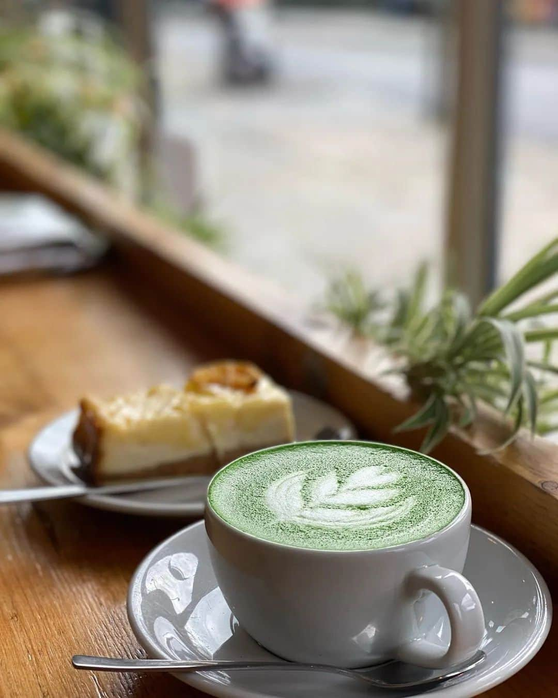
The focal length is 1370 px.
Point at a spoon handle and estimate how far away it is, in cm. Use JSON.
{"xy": [179, 665], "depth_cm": 47.3}
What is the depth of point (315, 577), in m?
0.460
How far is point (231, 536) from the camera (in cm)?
47.5
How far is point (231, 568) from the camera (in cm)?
48.0
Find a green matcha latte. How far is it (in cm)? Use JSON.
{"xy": [338, 496], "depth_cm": 49.3}
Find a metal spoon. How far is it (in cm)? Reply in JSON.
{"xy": [368, 675], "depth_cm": 47.9}
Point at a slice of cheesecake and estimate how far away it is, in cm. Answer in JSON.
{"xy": [182, 426], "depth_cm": 65.0}
